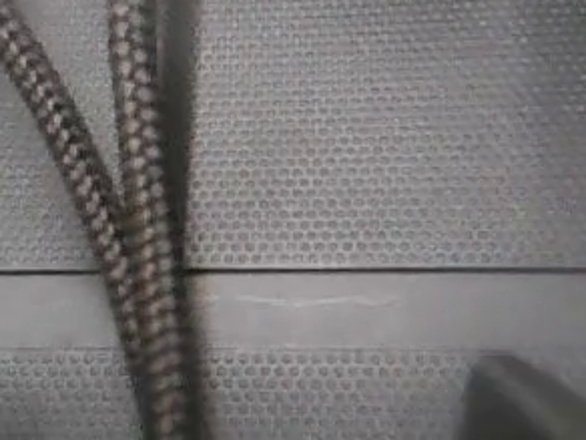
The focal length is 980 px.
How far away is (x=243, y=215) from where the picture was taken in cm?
13.2

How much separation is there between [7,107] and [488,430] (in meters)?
0.080

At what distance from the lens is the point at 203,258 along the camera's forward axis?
130 mm

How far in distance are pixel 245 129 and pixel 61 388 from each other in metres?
0.043

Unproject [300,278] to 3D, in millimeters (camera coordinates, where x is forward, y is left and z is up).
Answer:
(129, -1, -8)

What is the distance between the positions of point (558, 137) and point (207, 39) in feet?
0.166

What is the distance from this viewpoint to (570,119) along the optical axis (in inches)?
5.40

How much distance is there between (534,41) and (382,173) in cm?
3.0

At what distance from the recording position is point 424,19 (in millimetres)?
143

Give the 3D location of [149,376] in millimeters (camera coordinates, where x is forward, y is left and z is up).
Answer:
(121, 18, -19)

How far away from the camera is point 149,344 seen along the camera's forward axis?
0.400 feet

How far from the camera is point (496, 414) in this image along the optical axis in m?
0.108

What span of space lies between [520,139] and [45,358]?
0.229ft

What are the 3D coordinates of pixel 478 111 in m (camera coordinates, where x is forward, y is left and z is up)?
(0.138, -0.025, 0.015)

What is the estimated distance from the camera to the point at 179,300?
0.411 feet

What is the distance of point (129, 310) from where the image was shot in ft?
0.414

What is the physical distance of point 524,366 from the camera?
0.372ft

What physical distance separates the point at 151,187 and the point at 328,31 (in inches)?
1.40
